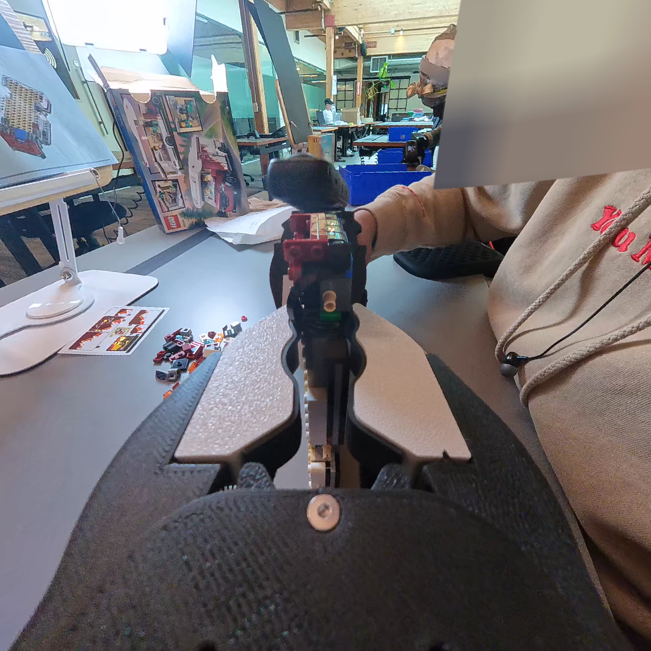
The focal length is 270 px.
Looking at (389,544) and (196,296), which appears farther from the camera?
(196,296)

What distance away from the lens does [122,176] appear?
1740 millimetres

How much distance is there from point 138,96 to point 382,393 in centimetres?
72.4

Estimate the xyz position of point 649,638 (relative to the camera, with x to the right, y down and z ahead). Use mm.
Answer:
(169, 163, 142)

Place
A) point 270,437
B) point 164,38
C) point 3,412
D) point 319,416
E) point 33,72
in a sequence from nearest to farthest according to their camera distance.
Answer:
1. point 270,437
2. point 319,416
3. point 3,412
4. point 33,72
5. point 164,38

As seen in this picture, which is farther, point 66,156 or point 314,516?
point 66,156

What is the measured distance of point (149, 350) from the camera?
1.053 ft

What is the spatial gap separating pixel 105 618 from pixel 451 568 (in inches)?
2.01

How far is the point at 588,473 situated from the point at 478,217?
33.9cm

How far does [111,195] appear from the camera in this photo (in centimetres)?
309.1

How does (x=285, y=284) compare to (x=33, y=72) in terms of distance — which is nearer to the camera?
(x=285, y=284)

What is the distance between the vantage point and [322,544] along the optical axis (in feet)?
0.151

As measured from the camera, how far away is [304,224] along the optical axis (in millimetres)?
120

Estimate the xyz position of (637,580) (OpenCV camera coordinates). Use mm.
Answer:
(170, 139, 149)

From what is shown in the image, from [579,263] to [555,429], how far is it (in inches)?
5.31

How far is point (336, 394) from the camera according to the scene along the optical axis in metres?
0.128

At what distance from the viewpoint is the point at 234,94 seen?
485.9 centimetres

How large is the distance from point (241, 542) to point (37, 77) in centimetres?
55.9

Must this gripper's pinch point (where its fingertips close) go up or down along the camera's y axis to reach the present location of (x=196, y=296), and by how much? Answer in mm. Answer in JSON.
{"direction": "up", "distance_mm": 36}

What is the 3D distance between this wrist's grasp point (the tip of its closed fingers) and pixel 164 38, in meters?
0.878

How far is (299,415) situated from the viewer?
0.077 m

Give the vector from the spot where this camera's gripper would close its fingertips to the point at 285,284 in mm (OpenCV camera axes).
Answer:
(-37, -30, 116)

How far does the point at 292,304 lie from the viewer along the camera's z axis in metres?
0.117

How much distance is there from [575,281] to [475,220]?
0.212 m

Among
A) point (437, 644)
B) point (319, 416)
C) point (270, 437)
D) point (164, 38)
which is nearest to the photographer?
point (437, 644)

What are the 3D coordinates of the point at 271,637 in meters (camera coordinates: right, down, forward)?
(-0.007, 0.042, 0.037)

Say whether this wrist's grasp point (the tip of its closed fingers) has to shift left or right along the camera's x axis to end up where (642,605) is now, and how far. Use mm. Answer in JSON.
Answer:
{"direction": "right", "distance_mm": 174}
